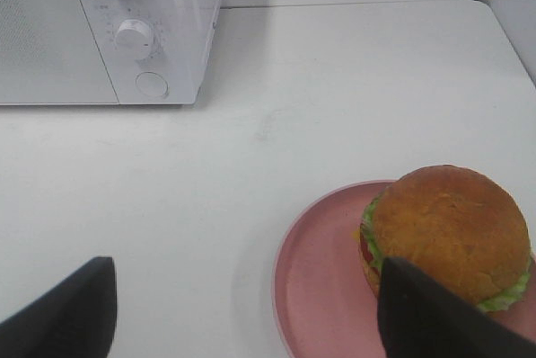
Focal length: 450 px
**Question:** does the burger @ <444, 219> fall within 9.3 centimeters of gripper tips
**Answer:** No

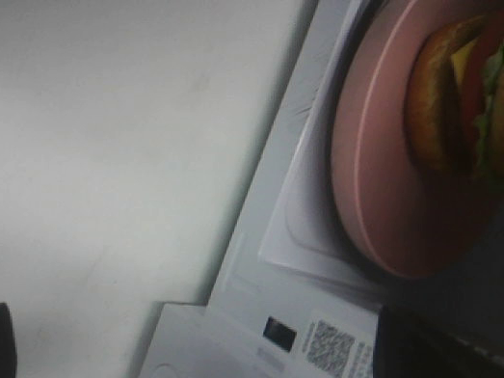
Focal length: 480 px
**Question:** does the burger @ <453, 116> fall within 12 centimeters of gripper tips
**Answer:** No

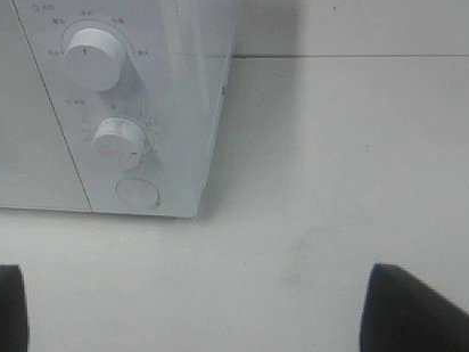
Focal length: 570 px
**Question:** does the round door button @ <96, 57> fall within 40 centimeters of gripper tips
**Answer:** Yes

